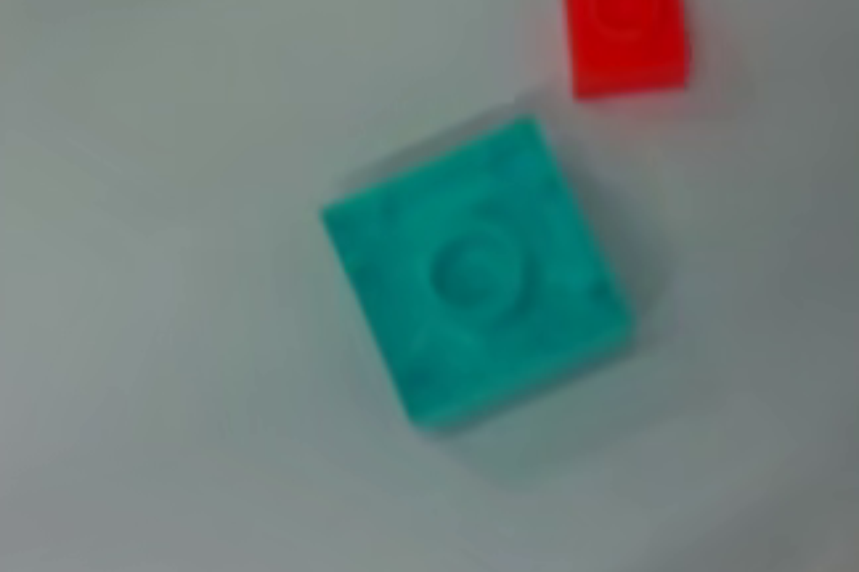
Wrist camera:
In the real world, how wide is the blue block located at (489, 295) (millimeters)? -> 31 millimeters
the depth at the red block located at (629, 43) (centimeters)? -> 22.2 centimeters
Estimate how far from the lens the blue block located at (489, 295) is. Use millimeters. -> 214 millimeters
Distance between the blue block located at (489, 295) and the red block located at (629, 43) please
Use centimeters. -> 4.1 centimeters
